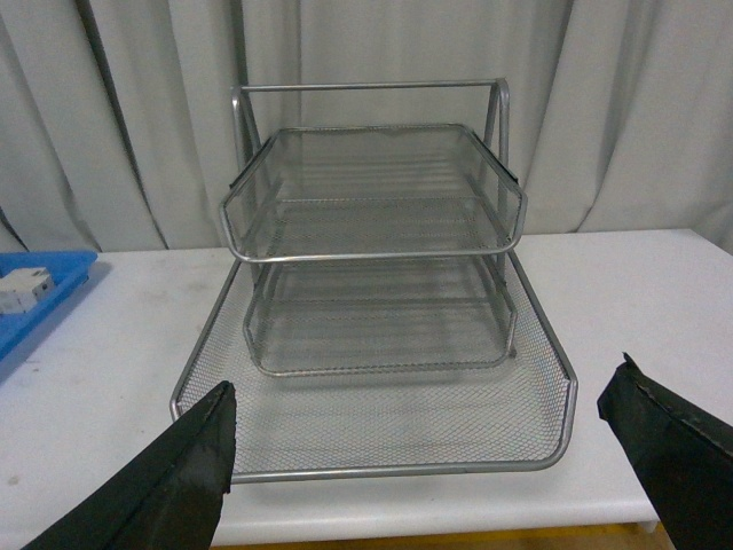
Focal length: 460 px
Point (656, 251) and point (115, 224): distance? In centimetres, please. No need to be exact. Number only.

84

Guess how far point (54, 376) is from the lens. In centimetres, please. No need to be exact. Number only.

50

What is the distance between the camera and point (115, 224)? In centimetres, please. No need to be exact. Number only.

70

